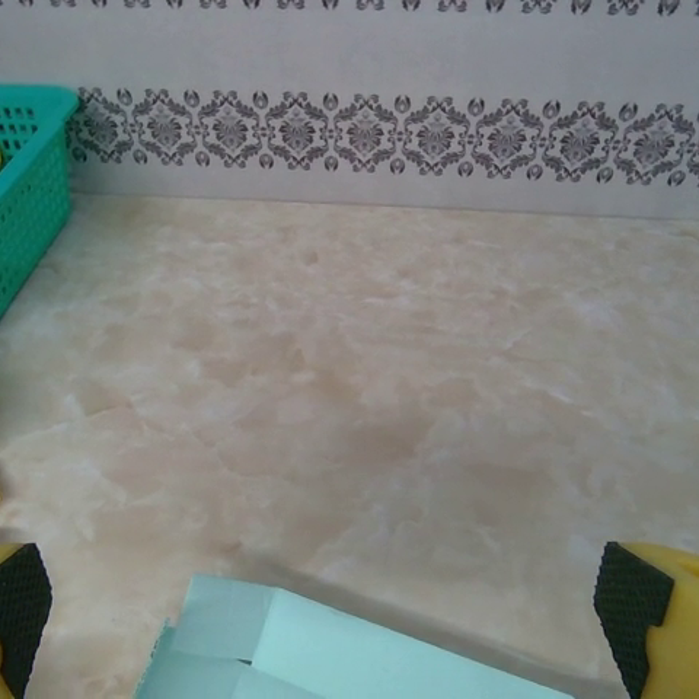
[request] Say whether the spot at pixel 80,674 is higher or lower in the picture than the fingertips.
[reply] In the picture, the spot at pixel 80,674 appears lower than the fingertips.
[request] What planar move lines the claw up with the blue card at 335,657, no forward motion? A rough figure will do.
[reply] Move 1 centimeter right and 17 centimeters down.
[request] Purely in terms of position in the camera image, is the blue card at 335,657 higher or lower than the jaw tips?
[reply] In the camera image, the blue card at 335,657 appears lower than the jaw tips.
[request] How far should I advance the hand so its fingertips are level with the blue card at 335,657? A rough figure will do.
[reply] The blue card at 335,657: 11 centimeters.
